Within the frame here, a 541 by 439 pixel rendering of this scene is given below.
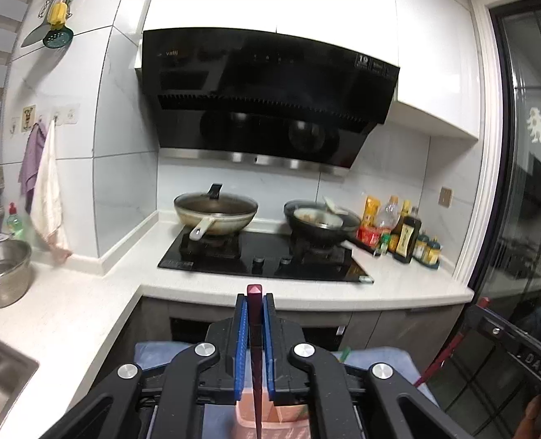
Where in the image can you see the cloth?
(378,358)

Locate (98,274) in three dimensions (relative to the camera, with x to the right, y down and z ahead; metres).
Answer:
(-0.524, 0.161, 0.628)

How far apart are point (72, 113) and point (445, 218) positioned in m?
1.604

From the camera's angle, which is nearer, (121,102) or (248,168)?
(121,102)

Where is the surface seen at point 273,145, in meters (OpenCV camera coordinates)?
(0.017, -0.323, 1.062)

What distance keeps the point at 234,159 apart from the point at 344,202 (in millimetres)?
596

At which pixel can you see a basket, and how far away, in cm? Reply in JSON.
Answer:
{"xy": [273, 432], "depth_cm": 25.3}

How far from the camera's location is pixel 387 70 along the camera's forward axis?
0.712 meters

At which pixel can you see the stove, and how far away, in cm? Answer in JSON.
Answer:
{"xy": [267, 260], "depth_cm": 92.2}

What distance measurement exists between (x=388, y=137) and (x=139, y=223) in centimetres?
129.2

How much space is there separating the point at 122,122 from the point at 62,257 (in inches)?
19.01

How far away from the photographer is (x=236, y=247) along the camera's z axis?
96.6cm

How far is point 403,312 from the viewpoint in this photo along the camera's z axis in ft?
2.639

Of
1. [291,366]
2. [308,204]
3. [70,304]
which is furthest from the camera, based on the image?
[308,204]

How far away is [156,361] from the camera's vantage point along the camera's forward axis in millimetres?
455

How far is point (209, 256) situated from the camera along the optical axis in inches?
34.87

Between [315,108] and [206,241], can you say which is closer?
[315,108]

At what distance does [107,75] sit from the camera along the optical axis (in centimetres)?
52.0

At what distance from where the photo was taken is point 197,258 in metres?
0.855

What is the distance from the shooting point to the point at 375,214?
128.5 centimetres
